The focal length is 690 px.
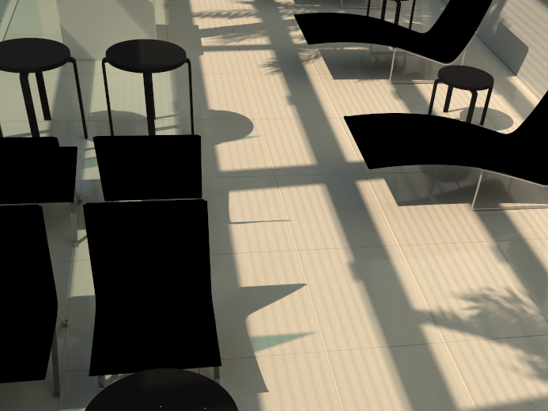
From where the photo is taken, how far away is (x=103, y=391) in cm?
301

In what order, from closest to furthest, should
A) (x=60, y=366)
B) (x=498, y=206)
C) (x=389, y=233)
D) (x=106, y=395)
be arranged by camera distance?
1. (x=106, y=395)
2. (x=60, y=366)
3. (x=389, y=233)
4. (x=498, y=206)

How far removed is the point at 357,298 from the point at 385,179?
1.77 m

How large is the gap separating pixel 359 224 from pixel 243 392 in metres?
2.09

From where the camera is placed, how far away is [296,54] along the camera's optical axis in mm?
8787

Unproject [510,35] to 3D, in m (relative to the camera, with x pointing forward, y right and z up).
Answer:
(8.92, 2.93, 2.06)

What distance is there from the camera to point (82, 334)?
4.43m

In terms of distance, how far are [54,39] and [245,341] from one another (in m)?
5.62

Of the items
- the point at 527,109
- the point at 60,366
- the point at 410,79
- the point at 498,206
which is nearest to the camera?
the point at 60,366

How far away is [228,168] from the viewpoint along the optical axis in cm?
636

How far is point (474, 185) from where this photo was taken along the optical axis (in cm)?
632

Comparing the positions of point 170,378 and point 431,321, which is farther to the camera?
point 431,321

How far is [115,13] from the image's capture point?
316 inches

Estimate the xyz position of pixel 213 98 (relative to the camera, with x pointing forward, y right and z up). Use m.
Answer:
(7.59, -0.63, 1.08)

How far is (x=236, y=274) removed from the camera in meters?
5.04

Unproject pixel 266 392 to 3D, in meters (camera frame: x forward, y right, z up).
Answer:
(4.06, -0.05, -1.12)

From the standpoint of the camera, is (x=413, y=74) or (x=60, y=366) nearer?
(x=60, y=366)

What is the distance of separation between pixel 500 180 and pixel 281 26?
13.9 feet

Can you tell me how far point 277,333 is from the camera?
14.8 ft

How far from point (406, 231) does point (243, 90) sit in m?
2.94

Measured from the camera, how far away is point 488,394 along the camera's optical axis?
410 centimetres

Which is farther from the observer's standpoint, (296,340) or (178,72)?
(178,72)

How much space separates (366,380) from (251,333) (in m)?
0.84
